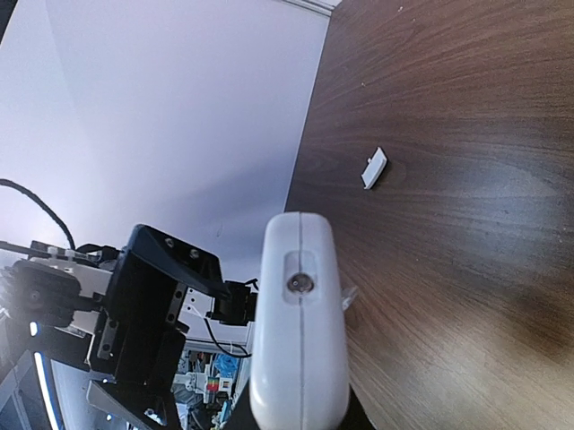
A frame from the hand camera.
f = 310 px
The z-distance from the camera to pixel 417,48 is 32.5 centimeters.
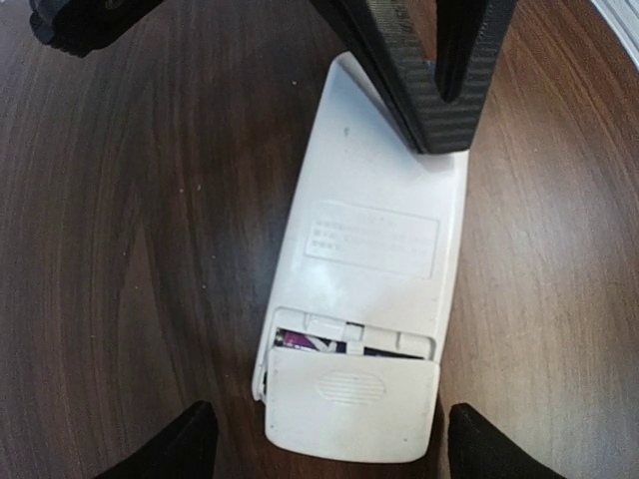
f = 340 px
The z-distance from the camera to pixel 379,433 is 8.6 centimeters.
